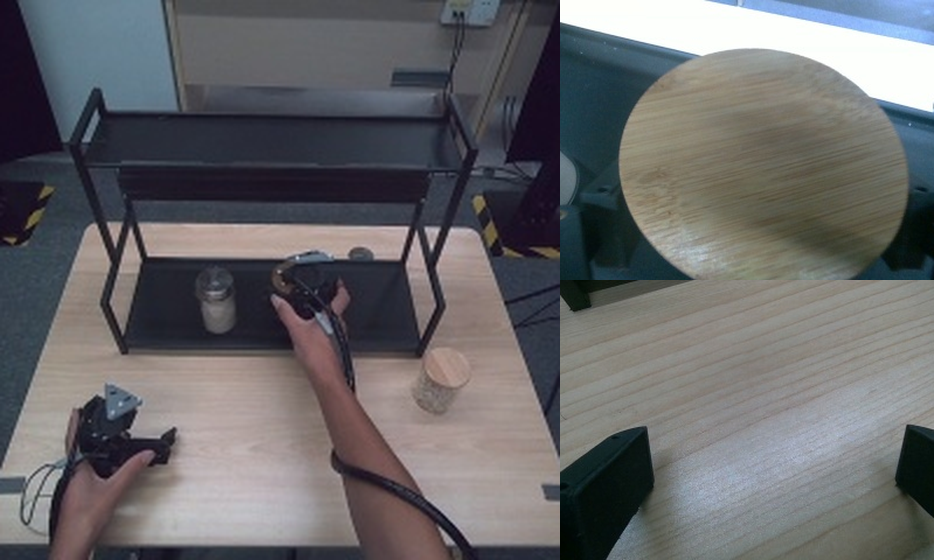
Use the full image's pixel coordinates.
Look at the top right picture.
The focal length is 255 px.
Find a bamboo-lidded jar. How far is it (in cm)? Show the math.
Pixel: (763, 162)
Edges: (619, 164), (906, 164)
Apparent span = 906 - 619 = 287 px
Real span ~ 6.0 cm
Distance from the camera = focal length * real span / apparent span = 255 * 6.0 / 287 = 5.3 cm
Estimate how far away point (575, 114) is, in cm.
17.8
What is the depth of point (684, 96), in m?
0.06
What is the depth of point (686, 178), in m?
0.05
